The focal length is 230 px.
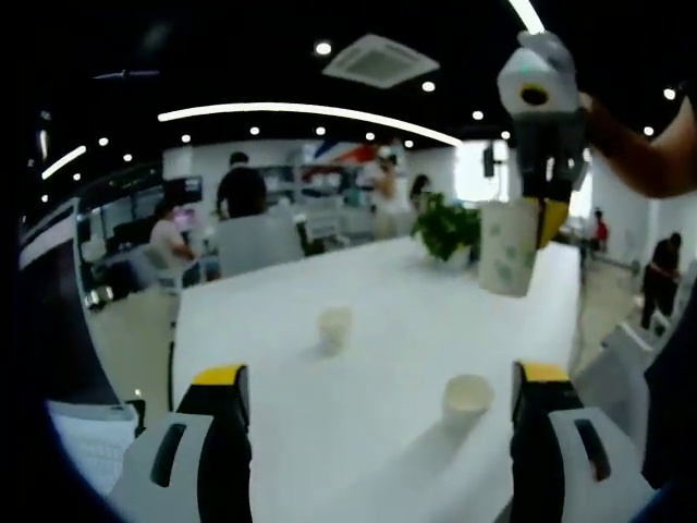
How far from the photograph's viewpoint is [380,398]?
369 millimetres

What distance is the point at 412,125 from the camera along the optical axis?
431.4 centimetres

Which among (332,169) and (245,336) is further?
(332,169)

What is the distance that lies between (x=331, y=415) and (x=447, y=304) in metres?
0.493

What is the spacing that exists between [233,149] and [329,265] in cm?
472.1

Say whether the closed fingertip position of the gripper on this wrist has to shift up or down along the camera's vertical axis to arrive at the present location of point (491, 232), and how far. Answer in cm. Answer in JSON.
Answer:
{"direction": "up", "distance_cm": 8.2}

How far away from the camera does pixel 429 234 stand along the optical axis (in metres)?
0.952

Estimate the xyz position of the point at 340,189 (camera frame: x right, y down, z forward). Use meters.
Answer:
(-0.787, -1.993, 5.604)

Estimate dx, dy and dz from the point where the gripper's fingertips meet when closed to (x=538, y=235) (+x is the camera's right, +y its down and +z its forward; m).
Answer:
(0.153, -0.079, 0.045)

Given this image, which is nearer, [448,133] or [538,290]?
[538,290]

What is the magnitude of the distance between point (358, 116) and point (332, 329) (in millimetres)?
4349

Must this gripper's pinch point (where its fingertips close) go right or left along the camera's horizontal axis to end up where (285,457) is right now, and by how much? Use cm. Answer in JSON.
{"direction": "left", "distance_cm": 12.5}

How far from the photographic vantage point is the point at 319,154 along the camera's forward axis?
17.028 ft

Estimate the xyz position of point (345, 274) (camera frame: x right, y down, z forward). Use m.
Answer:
(-0.107, 0.025, 0.966)

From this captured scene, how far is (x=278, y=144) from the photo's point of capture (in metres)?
4.510

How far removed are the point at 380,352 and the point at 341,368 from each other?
9.8cm

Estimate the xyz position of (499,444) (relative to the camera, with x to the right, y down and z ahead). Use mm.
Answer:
(199, 274, 241)

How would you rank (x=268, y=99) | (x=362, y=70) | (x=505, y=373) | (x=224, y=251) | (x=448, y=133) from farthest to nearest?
(x=448, y=133), (x=268, y=99), (x=362, y=70), (x=224, y=251), (x=505, y=373)

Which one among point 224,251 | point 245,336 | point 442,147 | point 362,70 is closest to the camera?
point 245,336

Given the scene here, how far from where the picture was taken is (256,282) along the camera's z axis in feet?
2.912

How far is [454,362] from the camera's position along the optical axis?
1.463 ft

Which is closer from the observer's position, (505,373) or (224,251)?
(505,373)

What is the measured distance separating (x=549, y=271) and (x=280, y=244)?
140.7 cm

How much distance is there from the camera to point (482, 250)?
0.204 m

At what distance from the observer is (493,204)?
0.592ft

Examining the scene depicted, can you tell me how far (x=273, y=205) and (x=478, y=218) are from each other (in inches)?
188.62

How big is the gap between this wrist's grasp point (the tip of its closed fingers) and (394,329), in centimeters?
47.4
